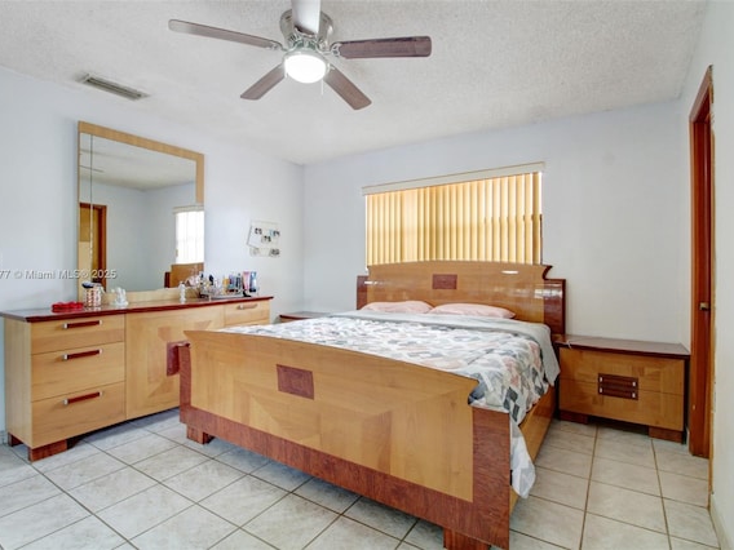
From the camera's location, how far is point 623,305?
3146 mm

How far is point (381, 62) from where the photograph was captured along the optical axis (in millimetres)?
2475

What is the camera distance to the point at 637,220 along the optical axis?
310 cm

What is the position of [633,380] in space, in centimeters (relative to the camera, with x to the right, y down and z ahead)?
(188, 74, 270)

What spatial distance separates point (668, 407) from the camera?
8.52 feet

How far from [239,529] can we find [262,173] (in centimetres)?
365

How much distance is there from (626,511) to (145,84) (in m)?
3.91

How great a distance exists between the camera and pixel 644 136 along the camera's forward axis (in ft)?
10.1

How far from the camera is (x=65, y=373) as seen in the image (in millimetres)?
2376

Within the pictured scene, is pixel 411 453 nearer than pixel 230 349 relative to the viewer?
Yes

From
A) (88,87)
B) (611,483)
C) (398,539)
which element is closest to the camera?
(398,539)

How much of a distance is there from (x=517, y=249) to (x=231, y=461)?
9.49 ft

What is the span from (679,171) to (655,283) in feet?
2.87

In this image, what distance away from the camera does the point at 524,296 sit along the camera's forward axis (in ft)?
11.2

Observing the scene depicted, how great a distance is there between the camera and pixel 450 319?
10.2 feet

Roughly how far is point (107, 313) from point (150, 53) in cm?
170

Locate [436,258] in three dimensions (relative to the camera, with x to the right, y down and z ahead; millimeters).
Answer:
(731, -171, 4040)

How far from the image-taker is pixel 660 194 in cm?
301

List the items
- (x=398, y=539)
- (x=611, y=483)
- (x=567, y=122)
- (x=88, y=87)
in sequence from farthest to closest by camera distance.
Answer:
(x=567, y=122), (x=88, y=87), (x=611, y=483), (x=398, y=539)

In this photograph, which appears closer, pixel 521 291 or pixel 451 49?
pixel 451 49

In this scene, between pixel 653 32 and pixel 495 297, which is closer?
pixel 653 32

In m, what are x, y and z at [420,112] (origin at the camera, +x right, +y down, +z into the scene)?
(0.46, -1.40, 3.29)

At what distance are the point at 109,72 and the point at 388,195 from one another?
2.72 metres
